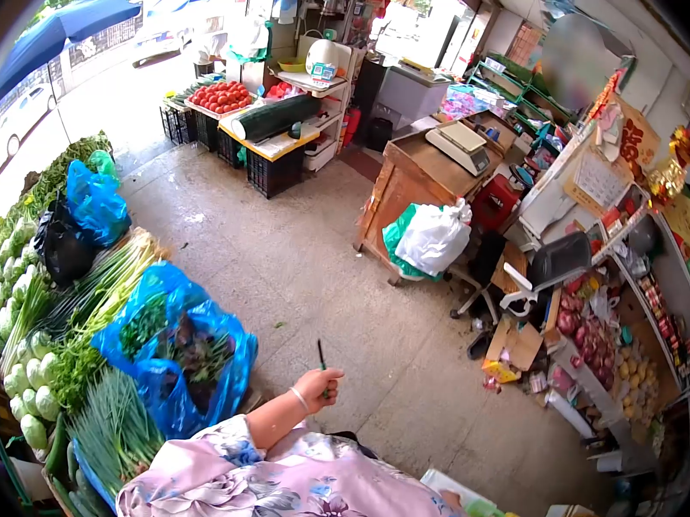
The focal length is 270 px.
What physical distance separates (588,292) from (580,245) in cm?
27.8

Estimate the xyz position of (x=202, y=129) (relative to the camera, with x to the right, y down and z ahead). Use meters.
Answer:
(-1.250, -1.150, 1.891)

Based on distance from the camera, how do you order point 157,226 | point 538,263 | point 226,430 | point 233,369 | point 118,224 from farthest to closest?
point 157,226 → point 538,263 → point 118,224 → point 233,369 → point 226,430

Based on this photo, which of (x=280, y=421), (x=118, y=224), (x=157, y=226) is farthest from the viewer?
(x=157, y=226)

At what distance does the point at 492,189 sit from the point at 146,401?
2.52 m

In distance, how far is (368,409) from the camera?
48.02 inches

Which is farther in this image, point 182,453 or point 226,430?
point 226,430

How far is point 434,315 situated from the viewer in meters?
1.60

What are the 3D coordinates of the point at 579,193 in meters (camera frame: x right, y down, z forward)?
(1.393, -0.413, 1.081)

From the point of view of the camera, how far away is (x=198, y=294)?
0.75 metres

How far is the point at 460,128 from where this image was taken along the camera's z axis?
4.177ft

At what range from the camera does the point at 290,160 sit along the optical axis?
1704 millimetres

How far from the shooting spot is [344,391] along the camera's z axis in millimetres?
1248

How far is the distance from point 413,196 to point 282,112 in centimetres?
103.5

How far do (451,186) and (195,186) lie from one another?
1.85 metres

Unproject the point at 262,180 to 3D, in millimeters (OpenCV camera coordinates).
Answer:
(-598, -568, 1803)

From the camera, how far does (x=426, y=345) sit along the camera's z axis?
1.49 m

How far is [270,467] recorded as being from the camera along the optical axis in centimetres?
23.5

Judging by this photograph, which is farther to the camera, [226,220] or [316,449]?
[226,220]

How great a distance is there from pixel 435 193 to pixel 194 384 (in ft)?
3.74

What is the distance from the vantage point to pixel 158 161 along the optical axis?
6.405 feet

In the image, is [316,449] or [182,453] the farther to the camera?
[316,449]

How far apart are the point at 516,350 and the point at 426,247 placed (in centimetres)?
91.3
